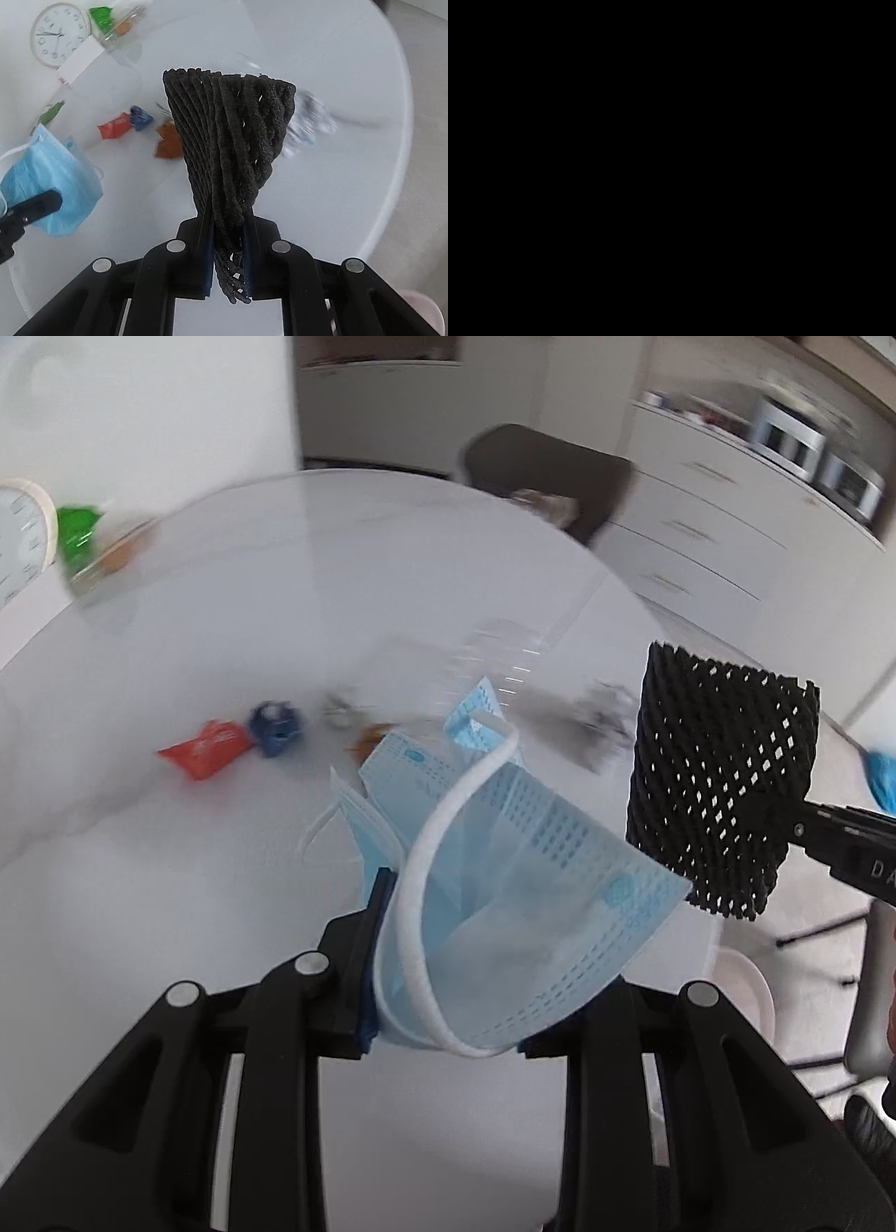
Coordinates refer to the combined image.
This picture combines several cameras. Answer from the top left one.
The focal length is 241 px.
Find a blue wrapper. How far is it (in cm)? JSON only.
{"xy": [141, 117], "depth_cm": 37.2}
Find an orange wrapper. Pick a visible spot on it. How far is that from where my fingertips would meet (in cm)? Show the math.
Where the fingertips would meet: pixel (228, 207), depth ≈ 12.9 cm
Orange wrapper: pixel (168, 142), depth ≈ 32.8 cm
Forward = object depth - fingertip depth = 32.8 - 12.9 = 19.9 cm
Right of the fingertips ≈ -8.3 cm
Down from the fingertips ≈ -3.5 cm
Total distance = sqrt(forward^2 + right^2 + down^2) = sqrt(19.9^2 + (-8.3)^2 + (-3.5)^2) = 21.8 cm
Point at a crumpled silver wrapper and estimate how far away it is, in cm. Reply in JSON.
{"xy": [310, 123], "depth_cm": 22.9}
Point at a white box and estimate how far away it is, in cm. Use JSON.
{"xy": [80, 63], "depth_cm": 73.9}
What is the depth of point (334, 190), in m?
0.217
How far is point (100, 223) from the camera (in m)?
0.325
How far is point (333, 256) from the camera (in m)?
0.185
